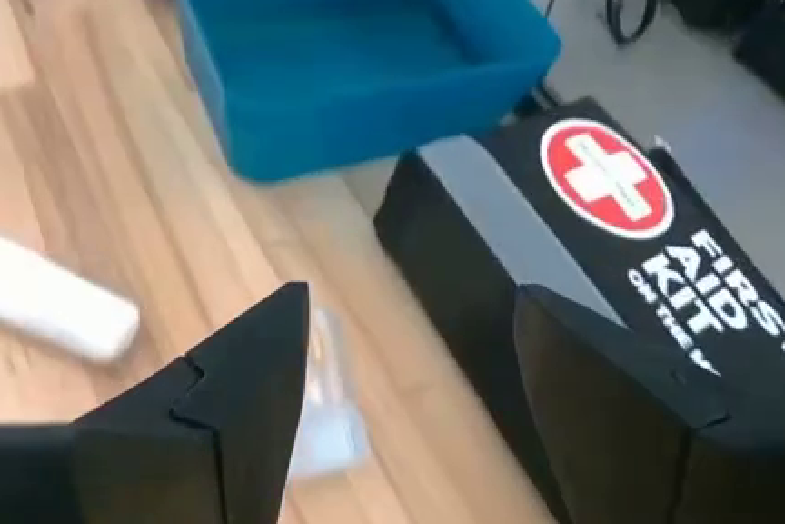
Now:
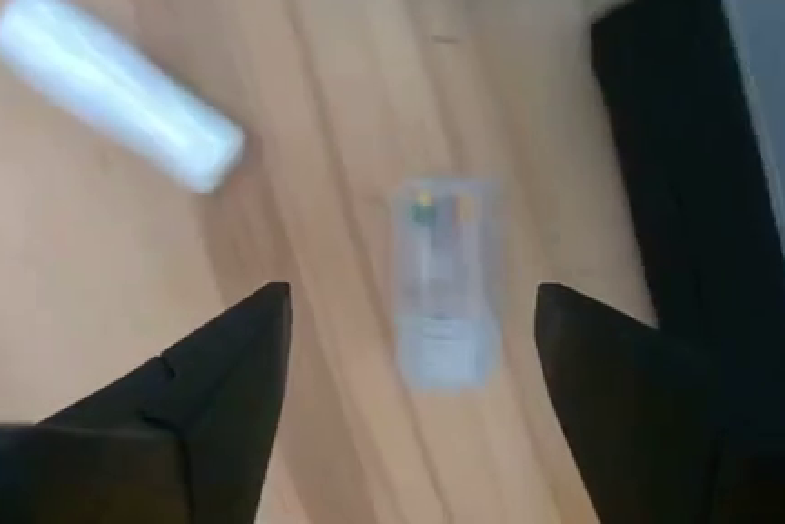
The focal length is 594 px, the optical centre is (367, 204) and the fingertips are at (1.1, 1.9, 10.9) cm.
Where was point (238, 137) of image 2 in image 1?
[134, 310]
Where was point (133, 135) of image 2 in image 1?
[48, 311]
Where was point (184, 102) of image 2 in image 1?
[86, 286]
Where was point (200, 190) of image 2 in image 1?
[103, 357]
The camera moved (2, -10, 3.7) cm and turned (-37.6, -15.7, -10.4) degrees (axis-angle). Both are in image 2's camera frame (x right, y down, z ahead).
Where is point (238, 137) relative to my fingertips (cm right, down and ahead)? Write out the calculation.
Same point in image 1: (134, 310)
Lens distortion: small
With the camera's turn undone = (134, 310) rotated by (37.6, 15.7, 10.4) degrees = (317, -132)
Shift in y = -132 - 137 = -269 px
Pixels from centre = -132 - 204 = -336 px
Depth = (focal length · move down - pixels from centre · move ahead) / shift = (594 · (-10) - (-336) · 3.7) / (-269) = (-5940 - (-1243.2)) / (-269) = -4696.8 / (-269) = 17.5 cm
Right of the camera = (x - centre x) · depth / focal length = (238 - 367) · 17.5 / 594 = -3.8 cm
Down from the camera = (y - centre y) · depth / focal length = (137 - 204) · 17.5 / 594 = -2.0 cm
Offset = (right, down, depth) - fingertips = (-3.8, -2.0, 17.5) - (1.1, 1.9, 10.9) = (-4.9, -3.9, 6.6) cm
If I closed now, would that point be between the fingertips? no
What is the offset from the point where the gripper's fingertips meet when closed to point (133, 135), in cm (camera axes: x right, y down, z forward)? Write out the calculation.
Same point in image 1: (48, 311)
Lens distortion: small
With the camera's turn undone = (48, 311) rotated by (37.6, 15.7, 10.4) degrees = (235, -144)
Shift in y = -144 - 135 = -279 px
Pixels from centre = -144 - 204 = -348 px
Depth = (focal length · move down - pixels from centre · move ahead) / shift = (594 · (-10) - (-348) · 3.7) / (-279) = (-5940 - (-1287.6)) / (-279) = -4652.4 / (-279) = 16.7 cm
Right of the camera = (x - centre x) · depth / focal length = (133 - 367) · 16.7 / 594 = -6.6 cm
Down from the camera = (y - centre y) · depth / focal length = (135 - 204) · 16.7 / 594 = -1.9 cm
Offset = (right, down, depth) - fingertips = (-6.6, -1.9, 16.7) - (1.1, 1.9, 10.9) = (-7.7, -3.8, 5.8) cm
If I closed now, would that point be between the fingertips? no
